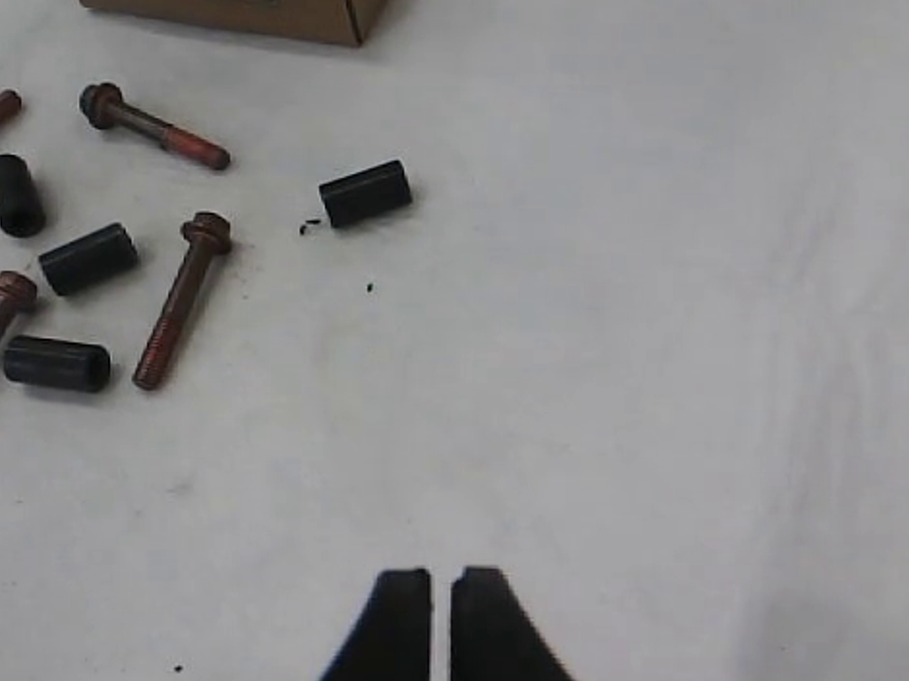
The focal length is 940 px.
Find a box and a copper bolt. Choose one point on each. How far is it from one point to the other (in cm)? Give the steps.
Box: at (323, 0), depth ≈ 41.3 cm
Copper bolt: at (105, 107), depth ≈ 41.6 cm
Difference across the image ≈ 10.7 cm
Depth difference = 41.6 − 41.3 = 0.3 cm
Straight-line distance = √(difference across the image² + depth difference²) = √(10.7² + 0.3²) = 10.7 cm
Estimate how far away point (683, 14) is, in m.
0.41
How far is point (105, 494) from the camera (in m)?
0.33
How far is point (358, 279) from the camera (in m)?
0.37
